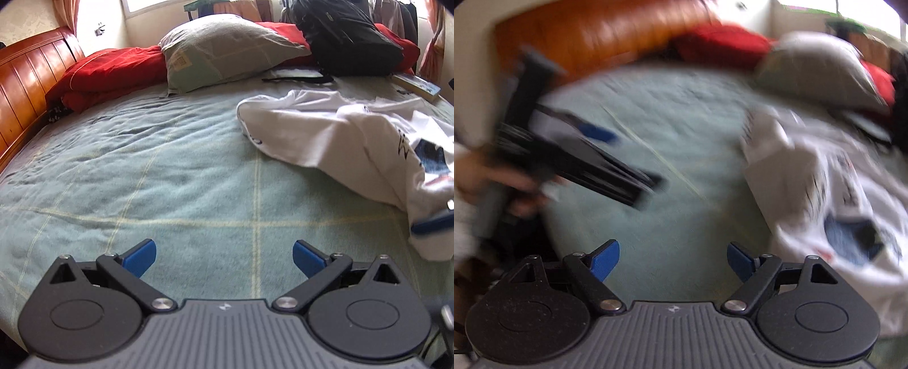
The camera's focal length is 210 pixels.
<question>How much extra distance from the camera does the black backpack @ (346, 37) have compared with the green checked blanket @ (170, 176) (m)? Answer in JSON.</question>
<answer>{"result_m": 0.124}</answer>
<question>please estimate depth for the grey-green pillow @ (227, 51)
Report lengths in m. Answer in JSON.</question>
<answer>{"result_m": 0.521}</answer>
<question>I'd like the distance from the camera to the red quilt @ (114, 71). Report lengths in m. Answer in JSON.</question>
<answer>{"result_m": 0.621}</answer>
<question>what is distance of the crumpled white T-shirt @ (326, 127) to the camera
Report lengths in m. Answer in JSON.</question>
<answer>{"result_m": 0.226}</answer>
